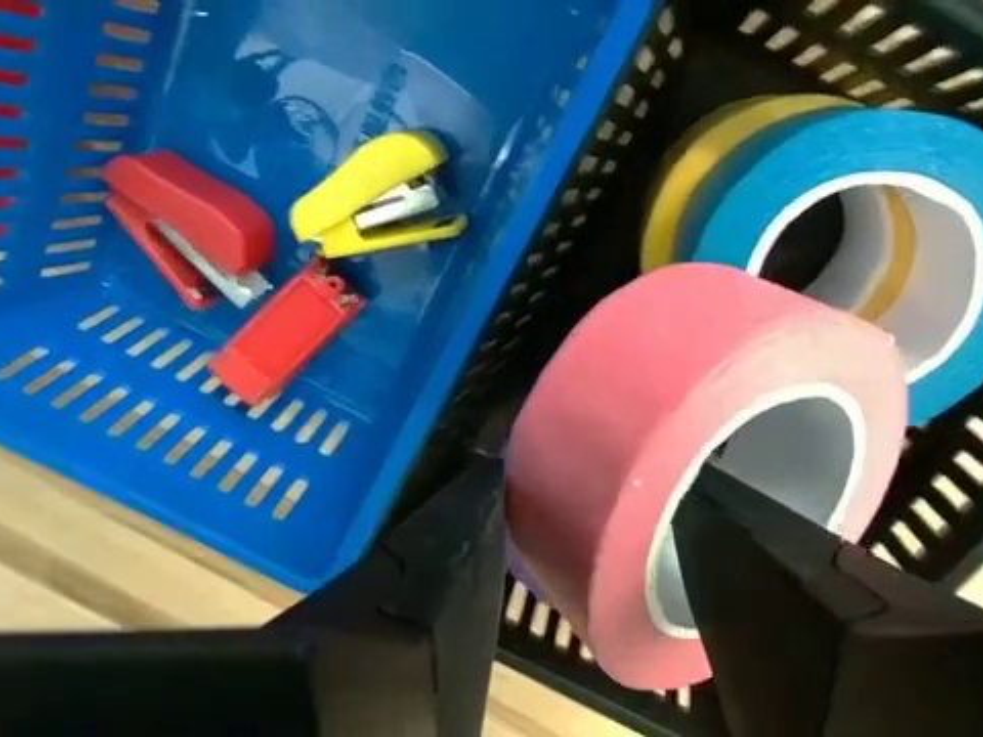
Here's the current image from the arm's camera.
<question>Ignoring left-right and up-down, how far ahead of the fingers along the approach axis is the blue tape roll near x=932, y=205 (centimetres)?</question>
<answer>Roughly 1.9 centimetres.</answer>
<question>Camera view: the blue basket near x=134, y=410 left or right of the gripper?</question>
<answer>Left.</answer>
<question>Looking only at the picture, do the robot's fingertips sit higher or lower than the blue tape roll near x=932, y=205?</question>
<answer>Lower.</answer>
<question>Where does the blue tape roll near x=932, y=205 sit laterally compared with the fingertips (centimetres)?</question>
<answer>5.7 centimetres right.</answer>
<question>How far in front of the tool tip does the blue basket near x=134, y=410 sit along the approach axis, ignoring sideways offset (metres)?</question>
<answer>Roughly 0.051 metres.</answer>
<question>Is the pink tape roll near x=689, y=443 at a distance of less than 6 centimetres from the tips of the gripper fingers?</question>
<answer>Yes.</answer>
